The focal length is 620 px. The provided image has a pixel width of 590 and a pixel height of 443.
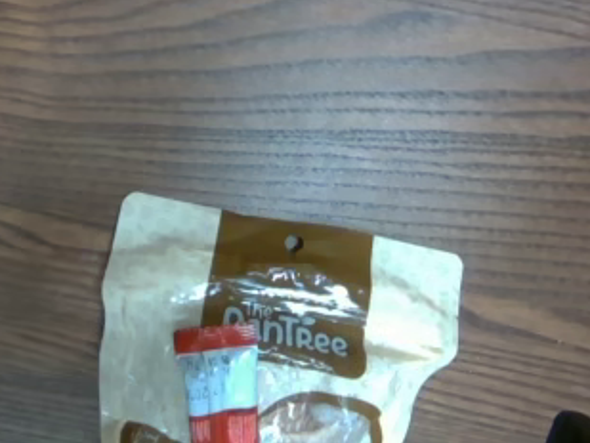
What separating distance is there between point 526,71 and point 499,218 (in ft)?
0.22

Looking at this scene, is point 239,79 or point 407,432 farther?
point 407,432

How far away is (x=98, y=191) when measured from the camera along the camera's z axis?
266 millimetres

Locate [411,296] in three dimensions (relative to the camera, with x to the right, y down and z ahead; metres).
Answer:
(0.050, 0.033, 0.283)

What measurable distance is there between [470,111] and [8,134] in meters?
0.21

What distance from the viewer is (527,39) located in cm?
29.3

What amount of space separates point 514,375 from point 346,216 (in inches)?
4.25

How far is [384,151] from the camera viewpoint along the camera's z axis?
0.936 feet

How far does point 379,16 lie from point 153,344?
6.88 inches

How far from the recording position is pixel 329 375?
25.9cm

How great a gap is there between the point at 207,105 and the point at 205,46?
26mm

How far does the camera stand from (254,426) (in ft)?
0.83

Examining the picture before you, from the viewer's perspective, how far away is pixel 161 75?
0.878 feet

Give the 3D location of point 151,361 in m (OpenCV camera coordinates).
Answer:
(-0.064, 0.063, 0.271)

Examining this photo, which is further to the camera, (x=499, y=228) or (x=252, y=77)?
(x=499, y=228)

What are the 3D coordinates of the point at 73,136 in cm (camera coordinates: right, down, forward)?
(-9.7, -3.8, 26.3)

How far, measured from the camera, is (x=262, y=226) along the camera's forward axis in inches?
10.90

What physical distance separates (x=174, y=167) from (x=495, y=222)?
0.482ft

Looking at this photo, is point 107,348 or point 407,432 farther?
point 407,432

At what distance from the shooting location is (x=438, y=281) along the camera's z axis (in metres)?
0.29

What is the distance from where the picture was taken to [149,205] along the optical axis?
26.9 centimetres
